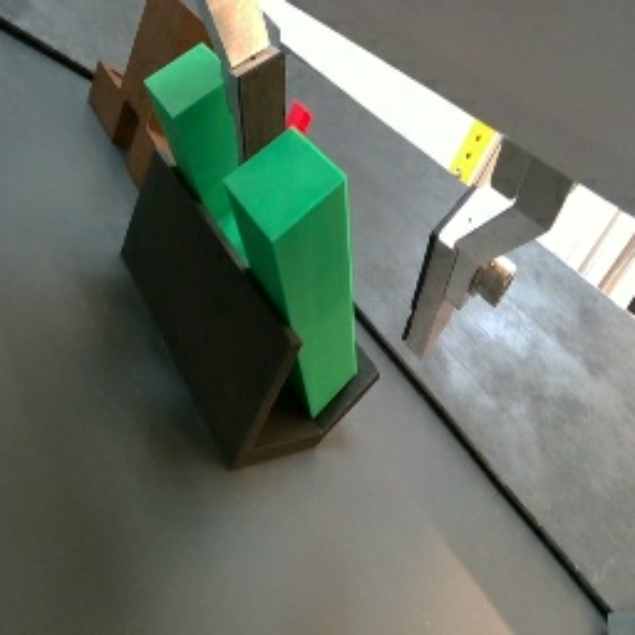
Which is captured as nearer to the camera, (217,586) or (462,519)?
(217,586)

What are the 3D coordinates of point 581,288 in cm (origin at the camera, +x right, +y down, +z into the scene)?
(26.9, -2.3, 38.2)

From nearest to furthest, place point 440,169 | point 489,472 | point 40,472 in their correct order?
1. point 40,472
2. point 489,472
3. point 440,169

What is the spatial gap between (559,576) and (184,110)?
313 mm

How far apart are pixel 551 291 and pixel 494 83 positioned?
1.258 feet

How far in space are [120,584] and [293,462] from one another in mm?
89

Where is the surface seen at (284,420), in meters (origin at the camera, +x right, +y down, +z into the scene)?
(-0.012, 0.035, 0.182)

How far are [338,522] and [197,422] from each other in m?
0.07

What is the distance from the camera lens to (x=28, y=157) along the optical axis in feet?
0.73

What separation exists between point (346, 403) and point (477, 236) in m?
0.12

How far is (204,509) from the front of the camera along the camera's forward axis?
133mm

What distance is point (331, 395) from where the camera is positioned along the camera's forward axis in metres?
0.20

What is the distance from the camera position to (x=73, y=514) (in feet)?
0.35

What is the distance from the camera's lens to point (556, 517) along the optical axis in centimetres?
28.9

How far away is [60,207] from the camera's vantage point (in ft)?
0.69

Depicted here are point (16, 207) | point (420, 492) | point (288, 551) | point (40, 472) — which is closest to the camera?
point (40, 472)

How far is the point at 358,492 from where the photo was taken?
193 mm

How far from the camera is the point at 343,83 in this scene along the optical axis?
0.64m

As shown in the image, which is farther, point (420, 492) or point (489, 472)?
point (489, 472)

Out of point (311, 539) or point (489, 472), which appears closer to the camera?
point (311, 539)

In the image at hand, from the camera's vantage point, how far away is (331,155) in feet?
1.67

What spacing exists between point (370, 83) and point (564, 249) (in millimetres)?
340

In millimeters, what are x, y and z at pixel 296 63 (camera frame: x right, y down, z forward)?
(-22, -309, 619)
